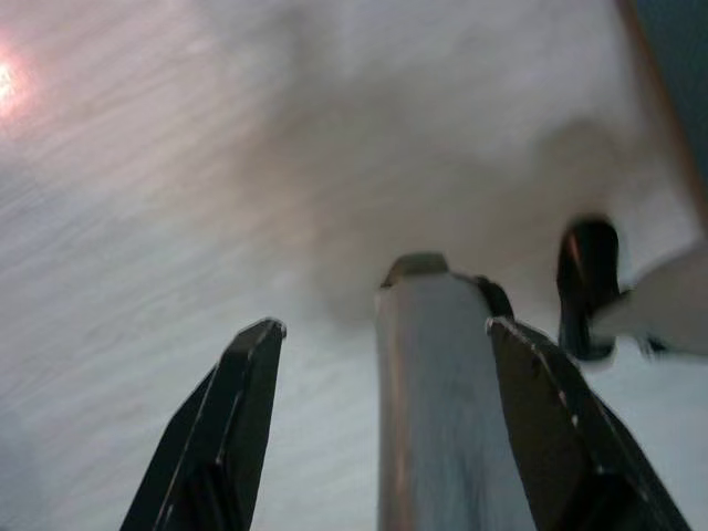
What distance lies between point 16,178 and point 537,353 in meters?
0.615

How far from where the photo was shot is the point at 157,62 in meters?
0.478

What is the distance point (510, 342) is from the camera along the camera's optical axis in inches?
3.95

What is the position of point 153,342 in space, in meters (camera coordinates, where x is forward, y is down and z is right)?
(0.560, 0.097, -0.254)

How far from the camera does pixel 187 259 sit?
53.2cm

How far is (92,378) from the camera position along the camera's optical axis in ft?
1.889

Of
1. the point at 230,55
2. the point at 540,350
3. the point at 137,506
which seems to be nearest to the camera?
the point at 137,506

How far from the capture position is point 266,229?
1.695 feet

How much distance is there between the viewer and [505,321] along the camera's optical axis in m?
0.106

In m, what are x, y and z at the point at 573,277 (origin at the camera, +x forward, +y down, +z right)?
(0.516, 0.015, 0.248)

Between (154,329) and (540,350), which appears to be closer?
(540,350)

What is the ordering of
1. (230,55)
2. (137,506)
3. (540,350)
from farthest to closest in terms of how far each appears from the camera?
(230,55), (540,350), (137,506)

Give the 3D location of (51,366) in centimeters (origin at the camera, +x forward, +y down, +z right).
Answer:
(57.4, 13.2, -39.2)

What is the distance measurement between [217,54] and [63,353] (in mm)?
415

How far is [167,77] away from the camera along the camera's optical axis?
0.482 meters

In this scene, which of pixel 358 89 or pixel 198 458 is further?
pixel 358 89

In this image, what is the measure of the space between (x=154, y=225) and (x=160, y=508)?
51.3 cm

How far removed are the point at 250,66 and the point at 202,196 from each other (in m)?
0.150

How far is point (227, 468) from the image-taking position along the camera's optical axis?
69 mm

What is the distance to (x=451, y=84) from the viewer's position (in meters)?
0.480

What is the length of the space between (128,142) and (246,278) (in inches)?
7.83

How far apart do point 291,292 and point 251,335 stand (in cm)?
43.8

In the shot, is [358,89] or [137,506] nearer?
[137,506]
